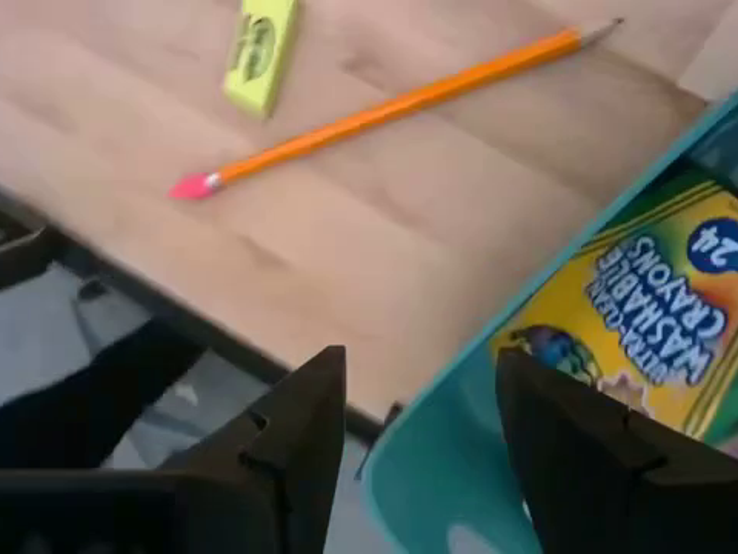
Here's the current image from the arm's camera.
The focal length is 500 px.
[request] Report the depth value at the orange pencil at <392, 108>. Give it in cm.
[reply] The camera is 19.5 centimeters from the orange pencil at <392, 108>.
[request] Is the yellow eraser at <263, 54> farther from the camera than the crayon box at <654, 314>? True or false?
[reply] True.
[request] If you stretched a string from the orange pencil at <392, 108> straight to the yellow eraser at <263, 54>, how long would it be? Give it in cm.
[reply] 5.9 centimeters or so.
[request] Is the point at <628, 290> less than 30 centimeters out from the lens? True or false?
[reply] True.
